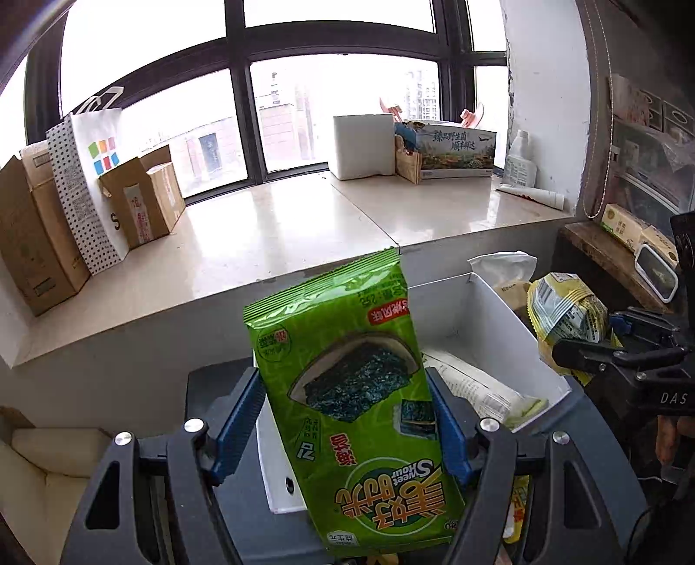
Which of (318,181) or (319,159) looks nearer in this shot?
(318,181)

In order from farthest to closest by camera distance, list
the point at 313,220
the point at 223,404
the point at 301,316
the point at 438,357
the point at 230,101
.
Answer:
the point at 230,101
the point at 313,220
the point at 438,357
the point at 301,316
the point at 223,404

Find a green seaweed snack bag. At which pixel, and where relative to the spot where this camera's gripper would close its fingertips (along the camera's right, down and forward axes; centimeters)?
[351, 391], offset (0.3, -0.1, -3.3)

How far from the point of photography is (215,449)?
6.5cm

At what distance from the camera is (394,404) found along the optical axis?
9.3 cm

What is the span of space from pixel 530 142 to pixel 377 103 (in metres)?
0.472

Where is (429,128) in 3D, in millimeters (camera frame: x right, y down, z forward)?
(217, -436, 546)

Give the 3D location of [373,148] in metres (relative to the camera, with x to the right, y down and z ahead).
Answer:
(0.080, -0.399, 0.616)

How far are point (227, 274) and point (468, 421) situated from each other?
1.185 ft

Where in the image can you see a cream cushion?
(52, 453)

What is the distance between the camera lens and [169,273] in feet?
1.266

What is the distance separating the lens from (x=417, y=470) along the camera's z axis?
86mm

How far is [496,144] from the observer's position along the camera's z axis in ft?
2.174

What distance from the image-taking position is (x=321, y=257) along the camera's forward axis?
1.216 ft

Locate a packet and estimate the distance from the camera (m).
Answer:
(474,383), 0.254 m

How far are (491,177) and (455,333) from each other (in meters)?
0.606

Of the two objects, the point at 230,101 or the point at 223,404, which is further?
the point at 230,101

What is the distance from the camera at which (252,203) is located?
59.6 cm

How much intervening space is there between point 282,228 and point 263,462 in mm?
387

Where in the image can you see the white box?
[494,313]

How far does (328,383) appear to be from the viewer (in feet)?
0.330
